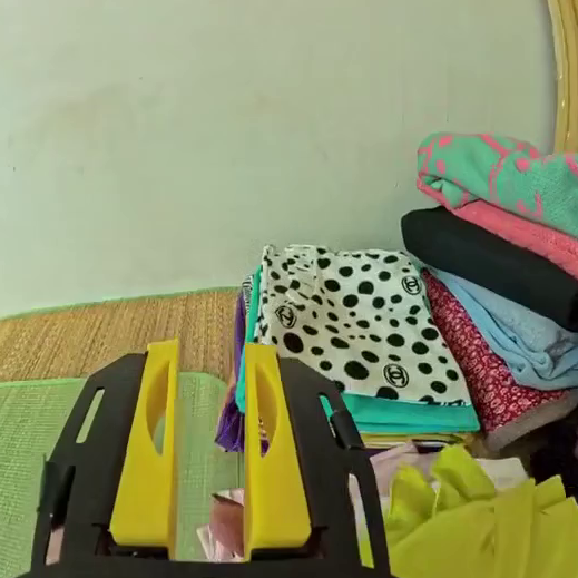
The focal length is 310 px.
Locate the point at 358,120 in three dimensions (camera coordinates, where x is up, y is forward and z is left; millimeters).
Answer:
(357, 629, -158)

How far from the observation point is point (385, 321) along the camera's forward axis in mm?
472

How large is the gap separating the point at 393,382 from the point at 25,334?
877 millimetres

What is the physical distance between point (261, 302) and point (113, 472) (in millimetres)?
397

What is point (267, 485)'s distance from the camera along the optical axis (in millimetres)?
63

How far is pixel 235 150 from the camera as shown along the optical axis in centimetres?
62.4

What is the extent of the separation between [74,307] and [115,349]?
26.2 centimetres

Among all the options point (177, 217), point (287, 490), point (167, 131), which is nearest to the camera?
point (287, 490)

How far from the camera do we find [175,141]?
59.1cm

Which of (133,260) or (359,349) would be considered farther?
(133,260)

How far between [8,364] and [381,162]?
1009mm

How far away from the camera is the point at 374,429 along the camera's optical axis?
338 millimetres

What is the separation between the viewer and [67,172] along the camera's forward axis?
563 millimetres

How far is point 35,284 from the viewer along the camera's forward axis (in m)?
0.677

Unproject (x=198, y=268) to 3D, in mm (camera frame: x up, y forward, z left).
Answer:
(54, 753, 220)

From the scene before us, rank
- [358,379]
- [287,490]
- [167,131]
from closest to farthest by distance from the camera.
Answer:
[287,490] < [358,379] < [167,131]

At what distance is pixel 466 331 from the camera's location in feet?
1.628

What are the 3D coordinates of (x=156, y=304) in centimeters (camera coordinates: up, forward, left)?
(-3.2, 73.3, 33.0)

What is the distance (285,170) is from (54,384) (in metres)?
0.676

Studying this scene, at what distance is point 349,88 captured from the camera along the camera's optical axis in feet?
1.936

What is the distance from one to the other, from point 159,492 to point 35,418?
621mm

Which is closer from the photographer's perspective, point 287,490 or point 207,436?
point 287,490
